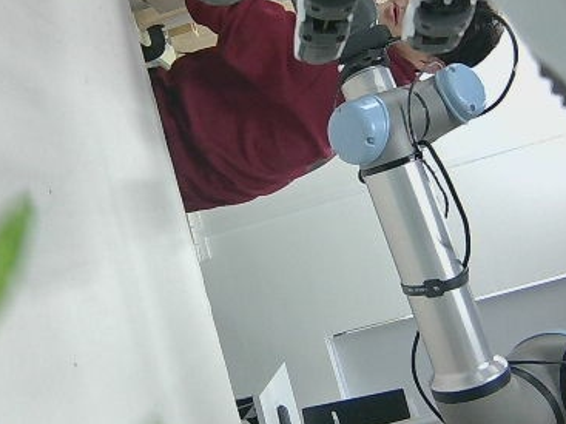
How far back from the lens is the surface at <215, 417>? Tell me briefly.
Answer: Relative to the camera, the surface at <215, 417> sits at a depth of 119.0 centimeters.
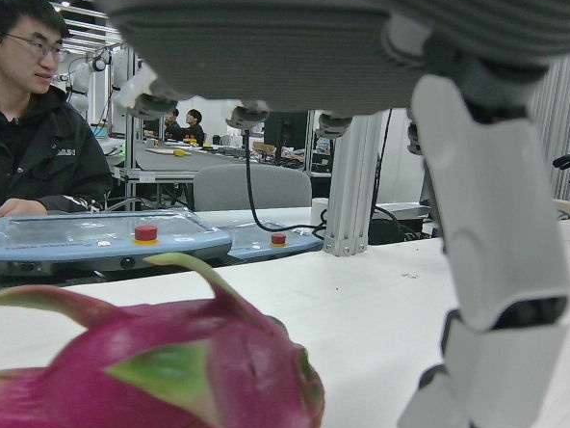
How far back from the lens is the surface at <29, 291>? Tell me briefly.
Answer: Relative to the camera, the surface at <29, 291> sits at a depth of 17.9 centimeters.
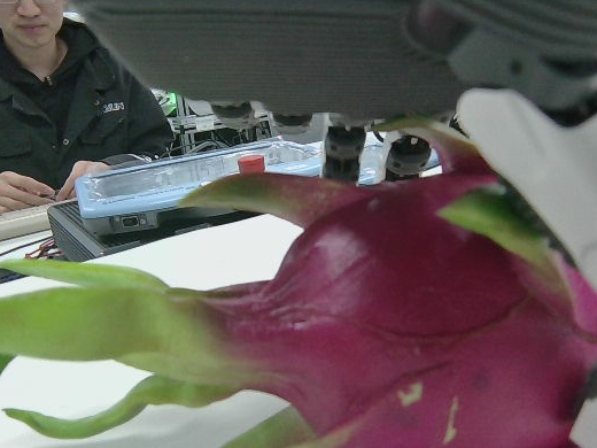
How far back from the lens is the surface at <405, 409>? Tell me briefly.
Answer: Relative to the camera, the surface at <405, 409> sits at a depth of 12.5 centimeters.
